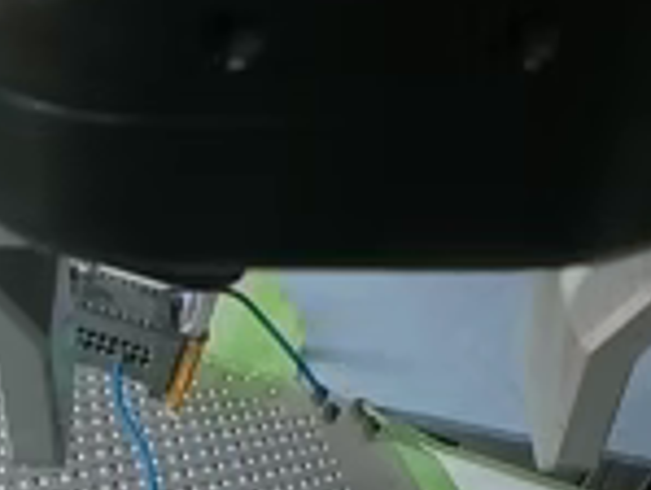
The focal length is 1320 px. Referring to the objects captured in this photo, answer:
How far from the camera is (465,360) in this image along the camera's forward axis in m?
1.019

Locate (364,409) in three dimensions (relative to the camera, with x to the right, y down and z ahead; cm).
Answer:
(2.7, 11.0, 88.8)

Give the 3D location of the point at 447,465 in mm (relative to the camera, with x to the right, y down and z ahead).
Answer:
(80, 144, 870)

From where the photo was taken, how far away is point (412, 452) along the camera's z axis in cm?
84.7

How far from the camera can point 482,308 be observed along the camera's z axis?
3.699ft

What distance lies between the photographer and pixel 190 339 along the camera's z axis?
456 mm

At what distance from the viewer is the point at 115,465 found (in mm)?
640

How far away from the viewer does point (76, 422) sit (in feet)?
2.198

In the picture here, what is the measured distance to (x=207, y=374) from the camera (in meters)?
0.831

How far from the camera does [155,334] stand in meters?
0.453

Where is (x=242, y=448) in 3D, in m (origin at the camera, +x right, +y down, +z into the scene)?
(-0.046, 0.113, 0.731)

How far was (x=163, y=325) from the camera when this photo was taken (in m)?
0.453
